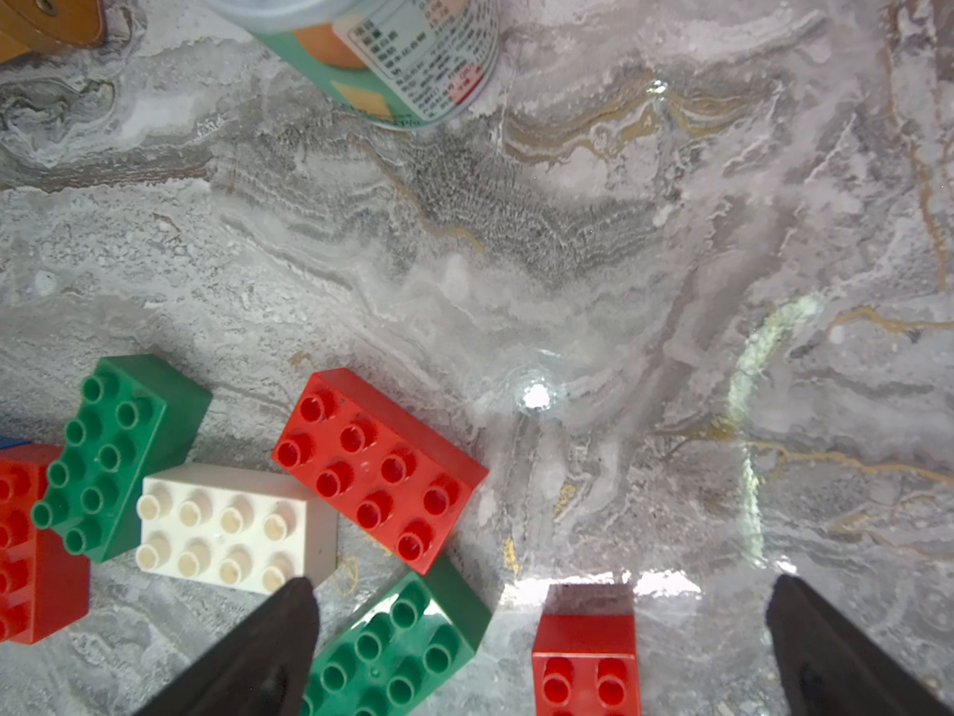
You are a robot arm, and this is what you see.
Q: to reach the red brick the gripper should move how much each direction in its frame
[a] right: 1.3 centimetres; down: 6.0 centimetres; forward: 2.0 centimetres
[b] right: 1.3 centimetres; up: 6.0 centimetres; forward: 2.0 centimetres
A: [a]
